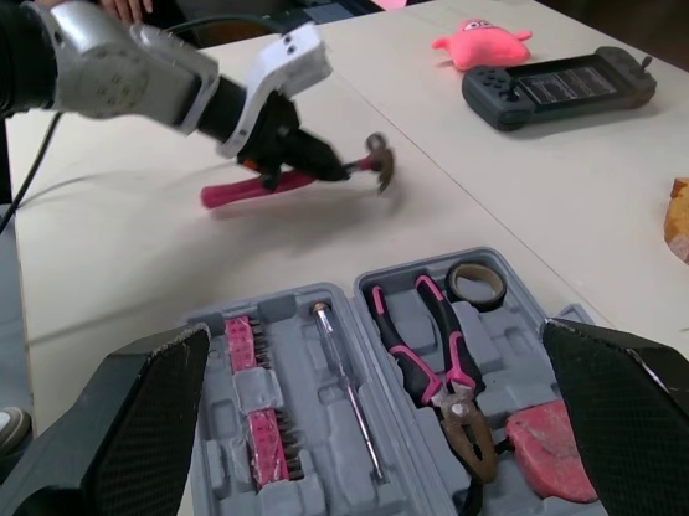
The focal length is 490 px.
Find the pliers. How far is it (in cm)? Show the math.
Position in the image: (451, 393)
Endpoints: (410, 394), (475, 363)
Size in the image = √((475 − 410)² + (394 − 363)²) = 72 px
True size ≈ 4.8 cm
Distance = focal length × true size / size in the image = 490 × 4.8 / 72 = 32.7 cm
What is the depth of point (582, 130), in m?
0.52
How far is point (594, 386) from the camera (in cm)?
8.4
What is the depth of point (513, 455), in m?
0.28
